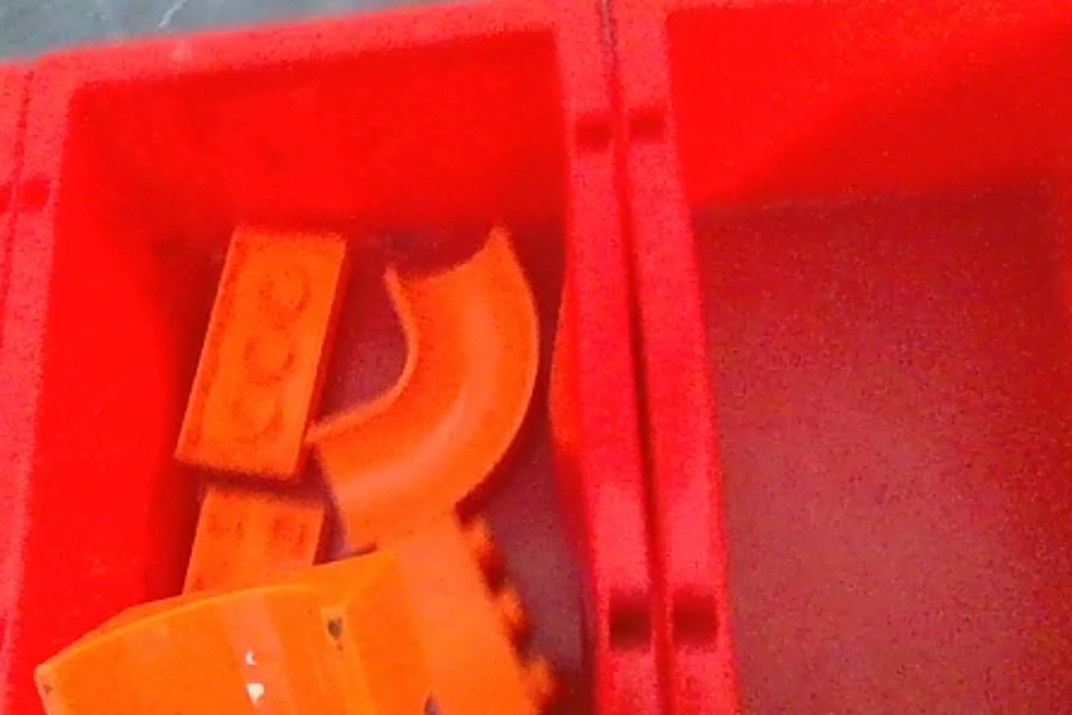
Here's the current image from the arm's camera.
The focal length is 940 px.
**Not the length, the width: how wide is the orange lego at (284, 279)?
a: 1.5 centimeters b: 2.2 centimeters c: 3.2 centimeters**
c

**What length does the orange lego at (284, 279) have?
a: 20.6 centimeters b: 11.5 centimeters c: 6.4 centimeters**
c

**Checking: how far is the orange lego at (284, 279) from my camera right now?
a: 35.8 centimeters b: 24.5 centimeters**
b

